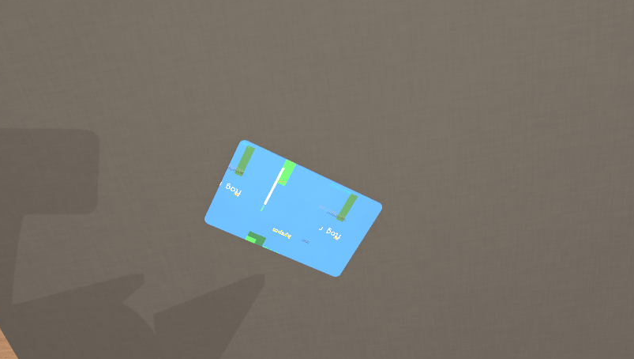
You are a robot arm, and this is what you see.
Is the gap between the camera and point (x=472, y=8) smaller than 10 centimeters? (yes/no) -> No.
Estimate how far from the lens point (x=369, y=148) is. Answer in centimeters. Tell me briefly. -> From the lens, point (x=369, y=148) is about 21.6 centimeters away.
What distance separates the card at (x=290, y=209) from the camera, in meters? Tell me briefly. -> The estimated depth of the card at (x=290, y=209) from the camera is 0.227 meters.
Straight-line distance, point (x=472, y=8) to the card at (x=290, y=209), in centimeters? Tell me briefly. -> Point (x=472, y=8) and the card at (x=290, y=209) sit about 13.5 centimeters from each other.
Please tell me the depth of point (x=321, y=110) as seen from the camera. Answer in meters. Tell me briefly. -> Seen from the camera, point (x=321, y=110) lies at a depth of 0.208 meters.
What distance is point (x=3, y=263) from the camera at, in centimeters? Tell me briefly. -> Along the camera's viewing axis, point (x=3, y=263) is 23.4 centimeters out.
